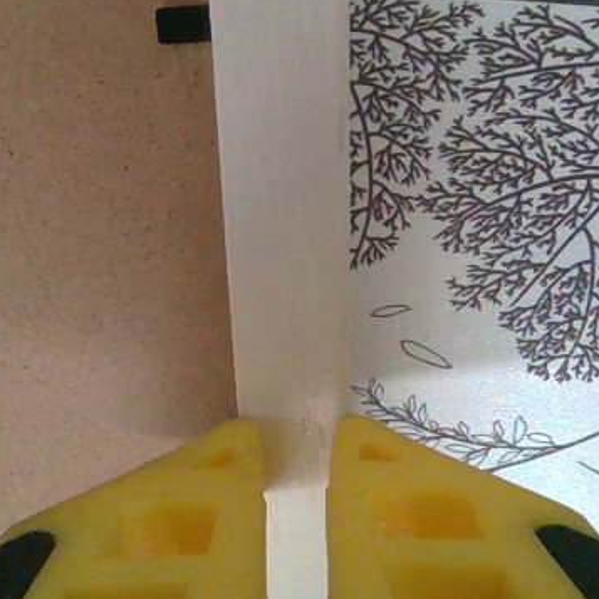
The distance separating the rail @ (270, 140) from the fingertips is 4.5 centimetres.
